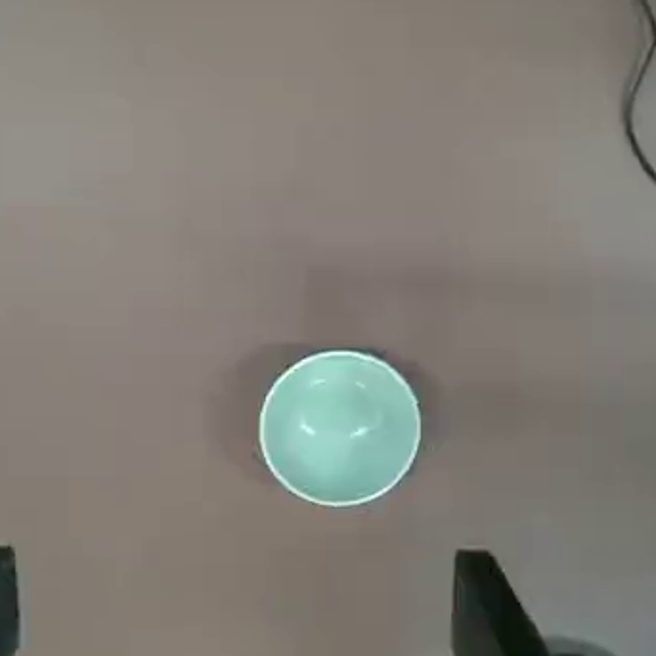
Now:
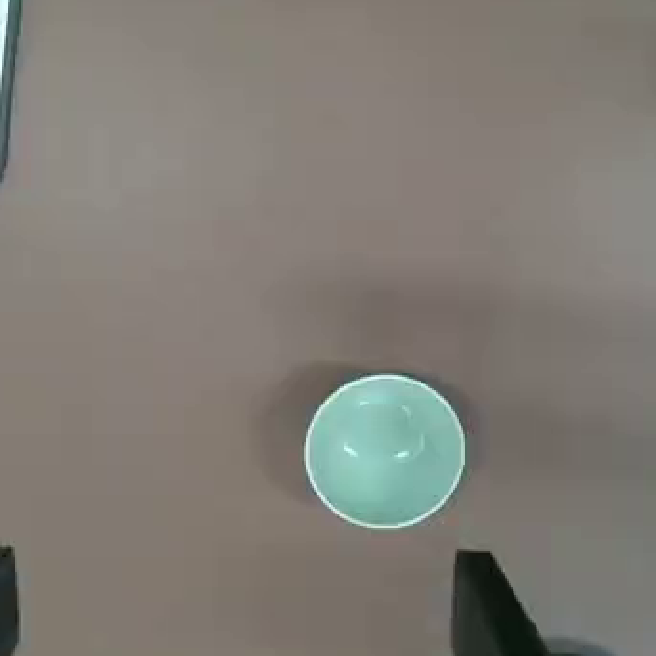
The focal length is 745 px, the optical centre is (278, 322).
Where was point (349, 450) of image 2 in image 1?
[306, 429]
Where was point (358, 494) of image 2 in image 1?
[316, 473]
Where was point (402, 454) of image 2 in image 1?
[360, 430]
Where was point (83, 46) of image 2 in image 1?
[14, 37]
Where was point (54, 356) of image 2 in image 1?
[6, 351]
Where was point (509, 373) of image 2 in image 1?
[464, 345]
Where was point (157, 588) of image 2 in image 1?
[124, 577]
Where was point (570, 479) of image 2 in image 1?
[531, 448]
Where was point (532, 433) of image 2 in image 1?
[490, 404]
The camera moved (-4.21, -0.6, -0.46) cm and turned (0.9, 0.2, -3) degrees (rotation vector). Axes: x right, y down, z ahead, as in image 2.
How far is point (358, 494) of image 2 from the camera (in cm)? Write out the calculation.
Match in image 1: (316, 473)
Lens distortion: small
With the camera's turn undone = (316, 473) rotated by (-0.9, -0.2, 3) degrees = (305, 487)
Parallax in x = 305 - 358 = -53 px
Pixels from centre = 305 - 278 = 27 px
Depth = (focal length · move right - pixels from centre · move ahead) / parallax = (745 · (-4.21) - 27 · (-0.46)) / (-53) = (-3136.45 - (-12.42)) / (-53) = -3124.03 / (-53) = 58.9 cm
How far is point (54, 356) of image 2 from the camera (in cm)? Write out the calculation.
Match in image 1: (6, 351)
Lens distortion: small
With the camera's turn undone = (6, 351) rotated by (-0.9, -0.2, 3) degrees = (1, 348)
Parallax in x = 1 - 54 = -53 px
Pixels from centre = 1 - 278 = -277 px
Depth = (focal length · move right - pixels from centre · move ahead) / parallax = (745 · (-4.21) - (-277) · (-0.46)) / (-53) = (-3136.45 - 127.42) / (-53) = -3263.87 / (-53) = 61.6 cm
